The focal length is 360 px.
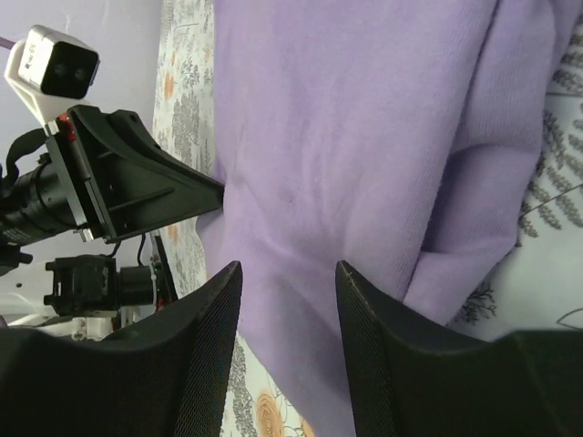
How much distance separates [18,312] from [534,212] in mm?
563

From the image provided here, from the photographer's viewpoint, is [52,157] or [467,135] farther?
[52,157]

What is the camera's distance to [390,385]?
0.217 feet

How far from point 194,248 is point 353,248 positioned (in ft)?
0.972

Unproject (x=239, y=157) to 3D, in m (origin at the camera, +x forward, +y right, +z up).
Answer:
(0.197, -0.029, 0.036)

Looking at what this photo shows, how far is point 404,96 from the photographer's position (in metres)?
0.107

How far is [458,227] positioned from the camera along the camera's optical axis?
10.7 centimetres

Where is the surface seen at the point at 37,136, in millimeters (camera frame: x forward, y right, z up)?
(262, -188, 64)

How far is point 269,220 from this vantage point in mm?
177

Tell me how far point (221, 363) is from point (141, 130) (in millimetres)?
238

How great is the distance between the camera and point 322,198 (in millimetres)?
146

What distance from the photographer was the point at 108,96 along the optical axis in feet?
2.201

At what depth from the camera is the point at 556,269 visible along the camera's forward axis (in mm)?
89

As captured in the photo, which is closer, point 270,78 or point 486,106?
point 486,106

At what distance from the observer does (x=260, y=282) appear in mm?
183

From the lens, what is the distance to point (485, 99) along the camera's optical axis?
0.092 meters

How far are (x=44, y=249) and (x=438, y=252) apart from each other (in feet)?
2.821

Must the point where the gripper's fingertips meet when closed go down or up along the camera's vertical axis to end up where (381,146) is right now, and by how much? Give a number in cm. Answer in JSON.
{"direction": "up", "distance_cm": 4.4}

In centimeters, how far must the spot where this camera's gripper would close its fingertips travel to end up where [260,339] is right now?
5.3

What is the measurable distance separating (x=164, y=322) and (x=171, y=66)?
524 mm

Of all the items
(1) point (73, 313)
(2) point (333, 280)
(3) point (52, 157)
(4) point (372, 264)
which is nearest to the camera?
(4) point (372, 264)

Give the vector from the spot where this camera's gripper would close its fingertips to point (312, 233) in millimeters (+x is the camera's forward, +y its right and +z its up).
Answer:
(4, 10, 14)

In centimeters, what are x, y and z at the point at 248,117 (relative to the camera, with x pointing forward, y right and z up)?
(18.9, -2.3, 5.5)

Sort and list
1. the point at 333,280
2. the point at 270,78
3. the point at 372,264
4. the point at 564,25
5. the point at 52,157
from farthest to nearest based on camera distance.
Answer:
the point at 52,157, the point at 270,78, the point at 333,280, the point at 372,264, the point at 564,25

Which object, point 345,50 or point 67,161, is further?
point 67,161

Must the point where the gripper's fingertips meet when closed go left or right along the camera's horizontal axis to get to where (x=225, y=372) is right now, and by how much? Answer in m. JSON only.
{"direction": "left", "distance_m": 0.019}

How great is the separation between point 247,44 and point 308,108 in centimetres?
7.2
